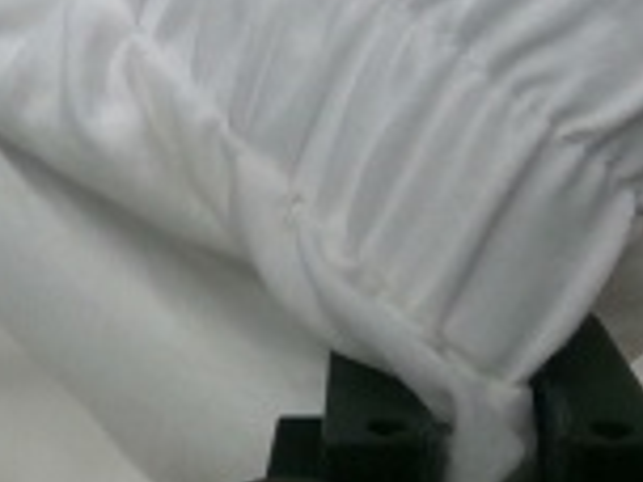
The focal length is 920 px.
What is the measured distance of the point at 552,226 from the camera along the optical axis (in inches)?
3.39

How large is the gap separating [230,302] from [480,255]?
3.9cm

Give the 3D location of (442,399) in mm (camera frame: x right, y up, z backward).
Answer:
(12, -15, -86)

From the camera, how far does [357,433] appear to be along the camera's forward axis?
3.09 inches

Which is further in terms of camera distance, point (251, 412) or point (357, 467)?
point (251, 412)

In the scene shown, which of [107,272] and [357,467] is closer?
[357,467]

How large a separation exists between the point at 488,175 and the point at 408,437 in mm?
25

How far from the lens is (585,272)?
0.286ft

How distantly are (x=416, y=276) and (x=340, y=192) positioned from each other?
0.011 m

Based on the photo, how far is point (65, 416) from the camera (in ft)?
0.918

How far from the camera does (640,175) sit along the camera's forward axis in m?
0.087

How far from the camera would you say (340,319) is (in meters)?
0.091

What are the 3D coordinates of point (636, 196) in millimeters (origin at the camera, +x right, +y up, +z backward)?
(30, 4, -87)

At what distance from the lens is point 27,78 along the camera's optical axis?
11.0cm

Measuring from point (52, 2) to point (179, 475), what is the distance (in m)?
0.064

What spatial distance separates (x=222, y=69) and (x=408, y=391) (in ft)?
0.125

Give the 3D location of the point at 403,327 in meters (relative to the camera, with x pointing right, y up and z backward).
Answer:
(0.008, -0.009, -0.089)

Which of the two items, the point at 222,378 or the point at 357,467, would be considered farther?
the point at 222,378

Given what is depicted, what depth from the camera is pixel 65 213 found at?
0.124 metres

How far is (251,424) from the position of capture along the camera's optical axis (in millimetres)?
114

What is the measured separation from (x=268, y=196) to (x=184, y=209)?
1.3 cm
